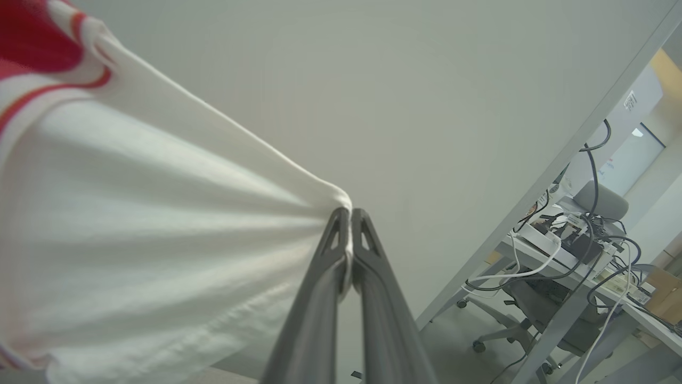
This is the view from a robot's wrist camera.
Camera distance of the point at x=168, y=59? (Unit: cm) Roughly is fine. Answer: About 36 cm.
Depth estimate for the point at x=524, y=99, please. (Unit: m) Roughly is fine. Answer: About 0.36 m.
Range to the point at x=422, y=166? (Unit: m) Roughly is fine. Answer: About 0.40 m.
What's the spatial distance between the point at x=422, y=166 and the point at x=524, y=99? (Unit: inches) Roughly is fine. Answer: About 6 in.
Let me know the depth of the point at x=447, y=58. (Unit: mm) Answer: About 347 mm.
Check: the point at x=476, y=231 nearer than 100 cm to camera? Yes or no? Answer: Yes.
